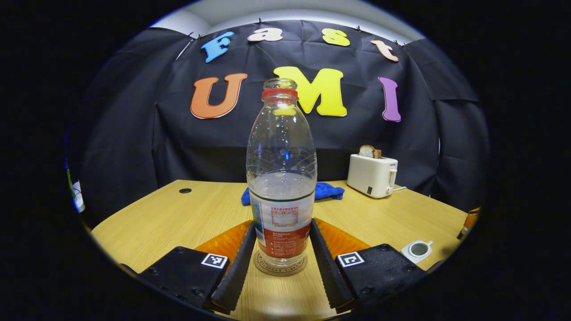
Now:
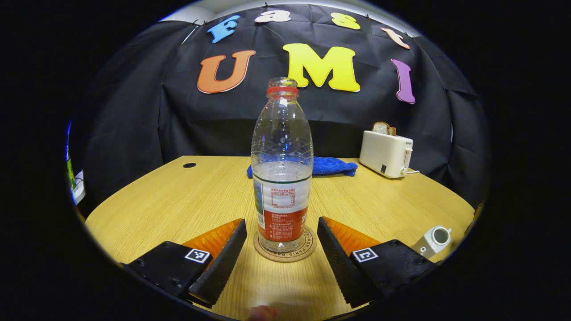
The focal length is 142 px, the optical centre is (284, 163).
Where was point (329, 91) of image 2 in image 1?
[317, 117]
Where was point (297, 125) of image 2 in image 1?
moved
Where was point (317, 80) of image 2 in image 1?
[305, 106]
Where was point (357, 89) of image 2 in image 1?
[344, 113]
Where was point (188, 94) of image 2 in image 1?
[182, 117]
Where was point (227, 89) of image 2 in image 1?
[220, 115]
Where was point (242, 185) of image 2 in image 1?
[238, 212]
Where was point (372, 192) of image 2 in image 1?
[359, 214]
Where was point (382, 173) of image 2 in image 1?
[369, 194]
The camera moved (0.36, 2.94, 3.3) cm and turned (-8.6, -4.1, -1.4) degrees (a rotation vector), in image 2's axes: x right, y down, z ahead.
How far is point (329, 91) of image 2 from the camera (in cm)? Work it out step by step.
Match in image 1: (317, 117)
Lens distortion: too large to triangulate
Estimated depth ≈ 48.6 cm
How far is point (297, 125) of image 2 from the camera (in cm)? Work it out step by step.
Match in image 1: it moved, so can't triangulate
Estimated depth ≈ 10.7 cm
